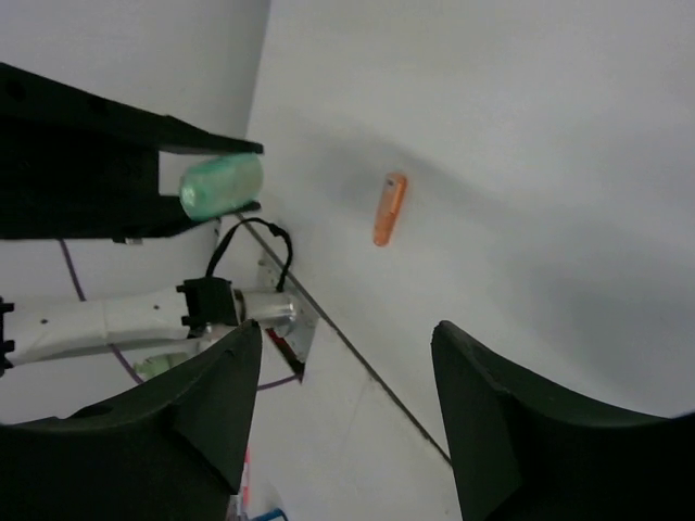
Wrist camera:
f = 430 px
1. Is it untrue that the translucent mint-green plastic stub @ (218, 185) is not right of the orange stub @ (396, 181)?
No
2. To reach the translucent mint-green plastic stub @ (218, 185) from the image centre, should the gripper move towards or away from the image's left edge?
Towards
